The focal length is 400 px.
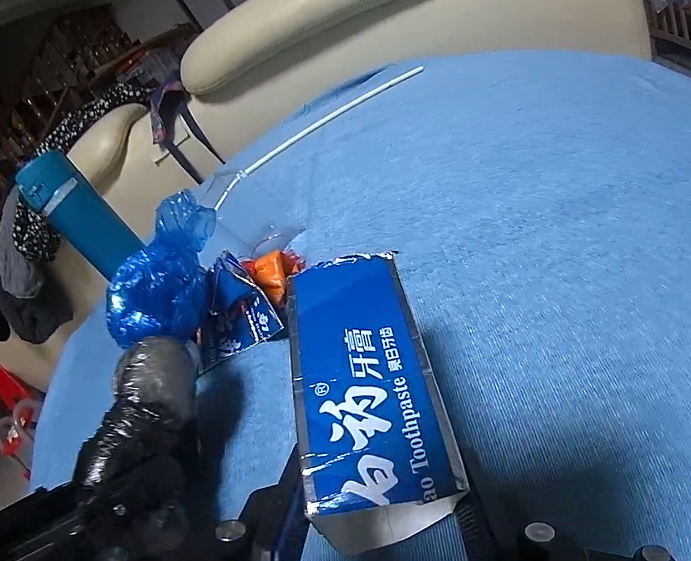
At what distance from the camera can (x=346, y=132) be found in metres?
0.50

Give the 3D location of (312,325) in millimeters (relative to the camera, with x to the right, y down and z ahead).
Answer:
(-10, 14, 123)

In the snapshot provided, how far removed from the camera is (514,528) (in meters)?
0.07

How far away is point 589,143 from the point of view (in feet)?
0.85

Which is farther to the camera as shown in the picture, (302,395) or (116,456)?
(116,456)

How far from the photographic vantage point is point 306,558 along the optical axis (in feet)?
0.48

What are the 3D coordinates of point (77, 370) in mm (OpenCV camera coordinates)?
(-352, 99, 432)

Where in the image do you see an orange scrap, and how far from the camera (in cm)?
[272, 273], 28.3 cm

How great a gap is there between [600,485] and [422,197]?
0.773 feet

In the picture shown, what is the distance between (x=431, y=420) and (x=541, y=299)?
119mm

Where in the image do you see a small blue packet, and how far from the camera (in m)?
[242,319], 0.260 m

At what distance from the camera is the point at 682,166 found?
19.9 cm

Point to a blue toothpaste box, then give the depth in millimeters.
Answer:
[367,384], 105 millimeters

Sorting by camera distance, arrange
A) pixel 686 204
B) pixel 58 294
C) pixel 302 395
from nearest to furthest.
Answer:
1. pixel 302 395
2. pixel 686 204
3. pixel 58 294

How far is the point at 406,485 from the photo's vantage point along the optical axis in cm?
8.5

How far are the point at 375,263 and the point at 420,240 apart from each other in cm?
12.8

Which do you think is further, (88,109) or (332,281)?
(88,109)

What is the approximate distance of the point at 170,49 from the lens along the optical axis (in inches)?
116.13

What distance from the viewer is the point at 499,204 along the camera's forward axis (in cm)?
25.3
